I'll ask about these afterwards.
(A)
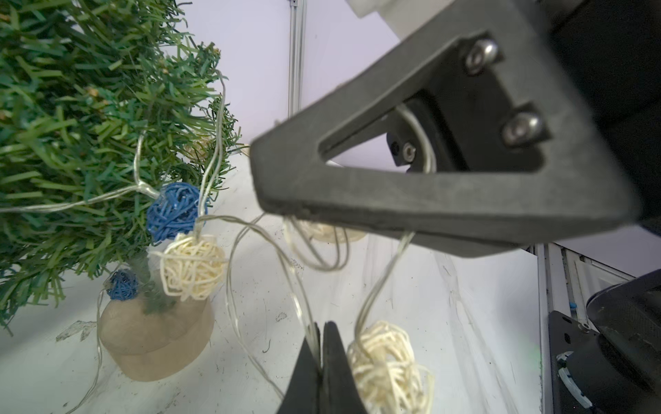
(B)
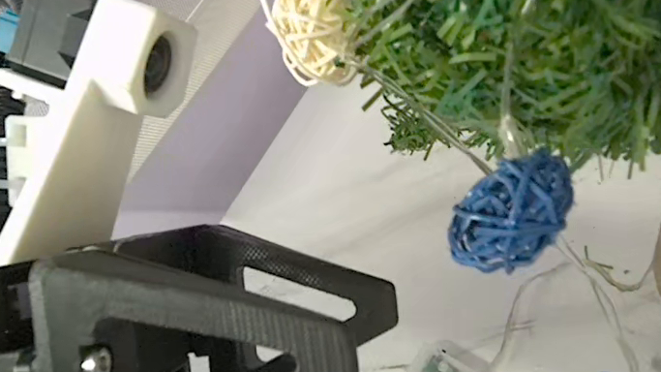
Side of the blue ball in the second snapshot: right.
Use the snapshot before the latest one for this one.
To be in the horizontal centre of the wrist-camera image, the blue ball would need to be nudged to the right.
